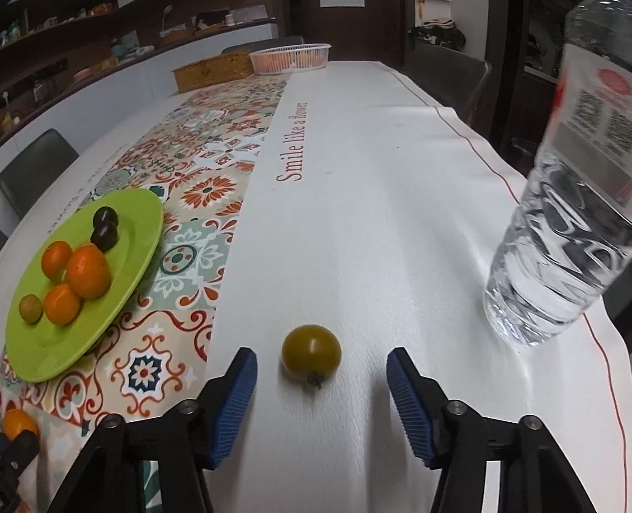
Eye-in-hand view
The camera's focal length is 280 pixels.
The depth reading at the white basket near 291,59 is 663 millimetres.
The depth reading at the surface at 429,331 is 140 millimetres.
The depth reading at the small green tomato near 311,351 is 115 millimetres.
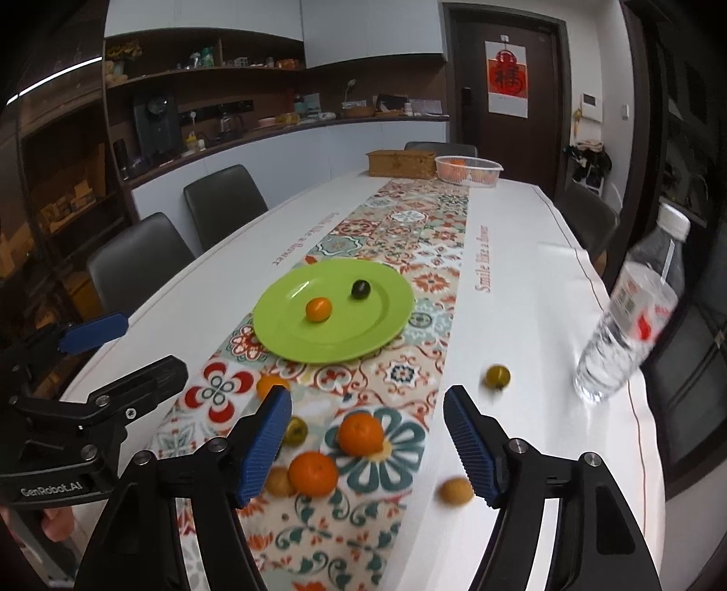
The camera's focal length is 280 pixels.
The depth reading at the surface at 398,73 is 1541 millimetres.
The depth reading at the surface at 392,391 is 281 millimetres.
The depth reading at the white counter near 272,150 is 1327 millimetres.
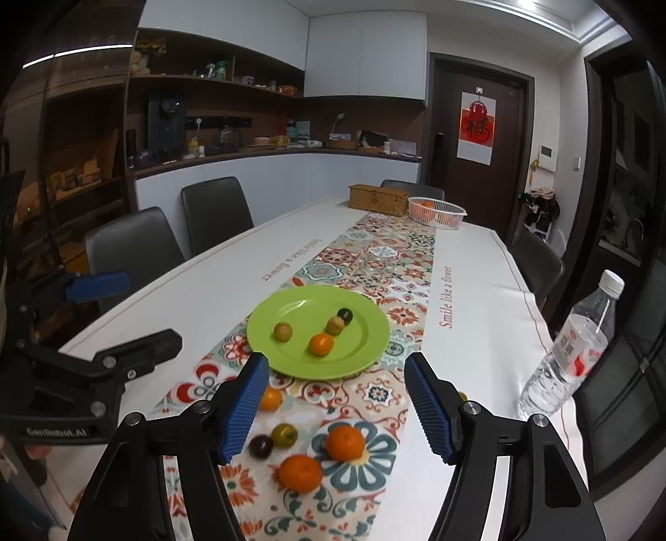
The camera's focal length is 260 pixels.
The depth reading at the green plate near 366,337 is 382 millimetres.
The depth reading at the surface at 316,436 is 248 millimetres.
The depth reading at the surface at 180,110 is 1030 millimetres.
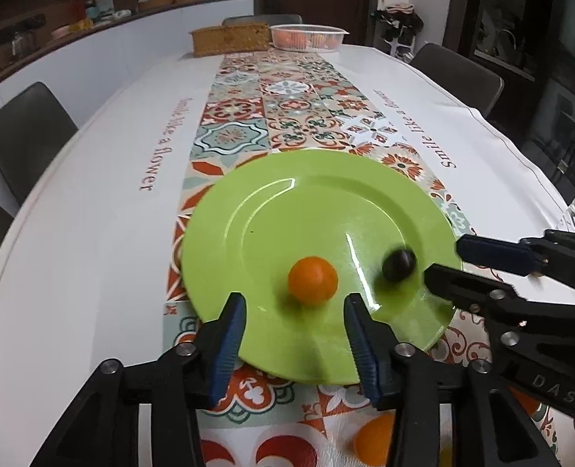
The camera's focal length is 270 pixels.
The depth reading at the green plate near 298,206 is 233 millimetres.
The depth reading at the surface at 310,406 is 135 millimetres.
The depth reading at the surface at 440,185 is 269 millimetres.
